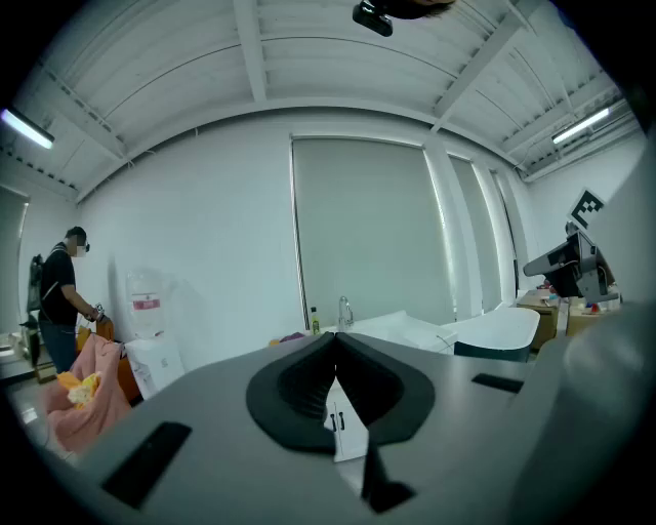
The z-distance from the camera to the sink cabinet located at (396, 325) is 3.2 feet.
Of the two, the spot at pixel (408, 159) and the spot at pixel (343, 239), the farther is the spot at pixel (408, 159).
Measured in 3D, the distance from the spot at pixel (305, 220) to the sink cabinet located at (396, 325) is 3.4 feet.
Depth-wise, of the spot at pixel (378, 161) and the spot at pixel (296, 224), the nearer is the spot at pixel (296, 224).
